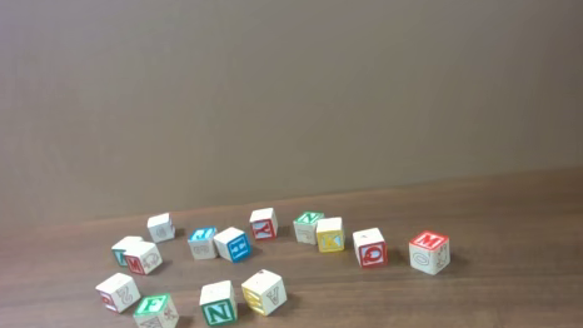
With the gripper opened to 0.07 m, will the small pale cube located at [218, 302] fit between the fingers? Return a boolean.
true

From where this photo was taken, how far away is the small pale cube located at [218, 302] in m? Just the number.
0.386

